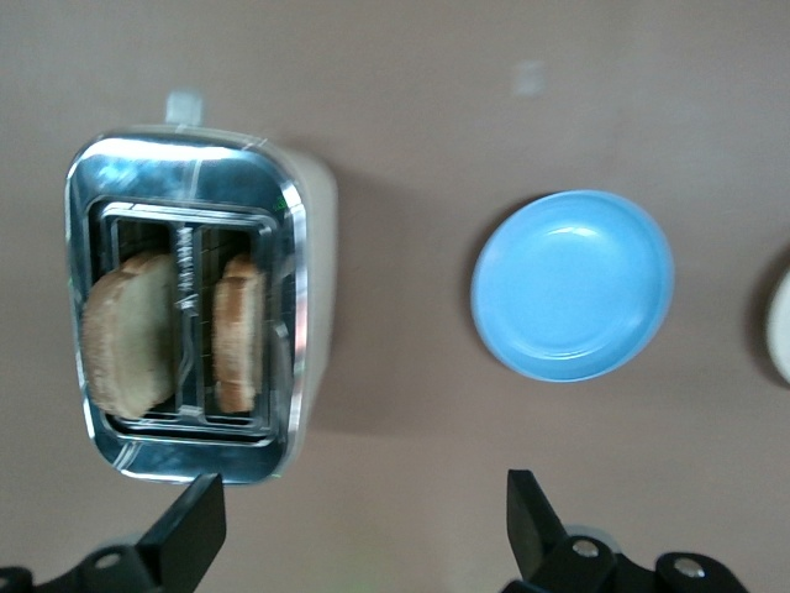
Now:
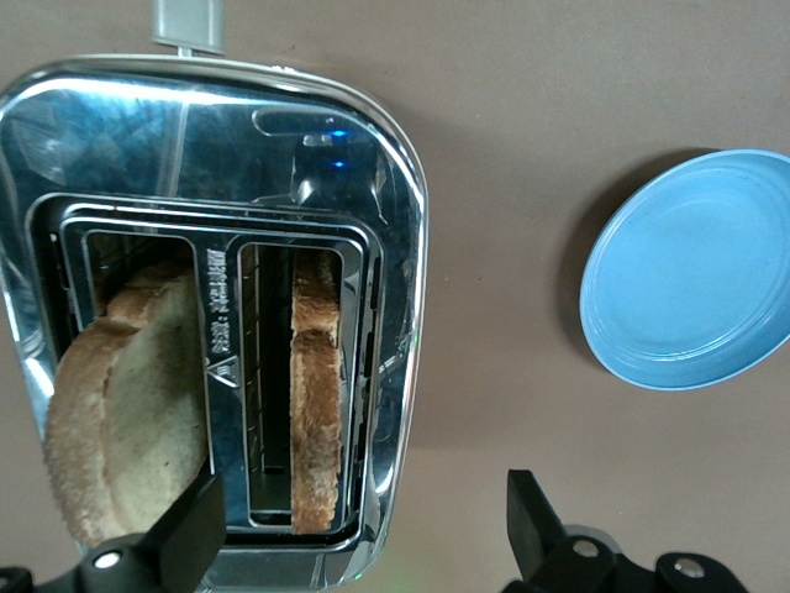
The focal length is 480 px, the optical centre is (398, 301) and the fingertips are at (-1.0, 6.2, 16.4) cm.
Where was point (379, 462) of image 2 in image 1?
[289, 395]
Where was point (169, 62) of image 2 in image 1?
[168, 130]
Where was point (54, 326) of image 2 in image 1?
[92, 275]
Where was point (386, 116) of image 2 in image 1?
[285, 156]
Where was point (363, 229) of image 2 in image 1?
[267, 218]
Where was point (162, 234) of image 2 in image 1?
[156, 221]
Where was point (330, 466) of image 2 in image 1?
[239, 351]
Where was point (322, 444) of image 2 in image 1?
[233, 333]
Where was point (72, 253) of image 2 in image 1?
[106, 232]
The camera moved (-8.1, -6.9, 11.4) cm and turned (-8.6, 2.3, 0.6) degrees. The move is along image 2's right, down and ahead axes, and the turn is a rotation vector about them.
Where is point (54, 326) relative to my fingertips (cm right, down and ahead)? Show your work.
In image 1: (92, 275)
Lens distortion: small
Corrected for the turn = (92, 275) rotated by (8.6, -2.3, -0.6) degrees = (57, 203)
Disparity in y = 203 - 326 = -123 px
Pixels from centre = 203 - 301 = -98 px
Depth = (focal length * move down - pixels from centre * move ahead) / disparity = (480 * (-6.9) - (-98) * 11.4) / (-123) = (-3312 - (-1117.2)) / (-123) = -2194.8 / (-123) = 17.8 cm
Right of the camera = (x - centre x) * depth / focal length = (54 - 398) * 17.8 / 480 = -12.8 cm
Down from the camera = (y - centre y) * depth / focal length = (326 - 301) * 17.8 / 480 = 0.9 cm
Offset = (right, down, depth) - fingertips = (-12.8, 0.9, 17.8) - (-1.0, 6.2, 16.4) = (-11.8, -5.3, 1.4) cm
Would the fingertips close on that exact spot? no
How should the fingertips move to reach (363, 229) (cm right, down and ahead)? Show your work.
In image 1: (267, 218)
Lens distortion: small
Corrected for the turn = (267, 218) rotated by (8.6, -2.3, -0.6) degrees = (239, 141)
Disparity in x = 239 - 363 = -124 px
Pixels from centre = 239 - 398 = -159 px
Depth = (focal length * move right - pixels from centre * move ahead) / disparity = (480 * (-8.1) - (-159) * 11.4) / (-124) = (-3888 - (-1812.6)) / (-124) = -2075.4 / (-124) = 16.7 cm
Right of the camera = (x - centre x) * depth / focal length = (363 - 398) * 16.7 / 480 = -1.2 cm
Down from the camera = (y - centre y) * depth / focal length = (229 - 301) * 16.7 / 480 = -2.5 cm
Offset = (right, down, depth) - fingertips = (-1.2, -2.5, 16.7) - (-1.0, 6.2, 16.4) = (-0.2, -8.7, 0.3) cm
Would the fingertips close on that exact spot? no
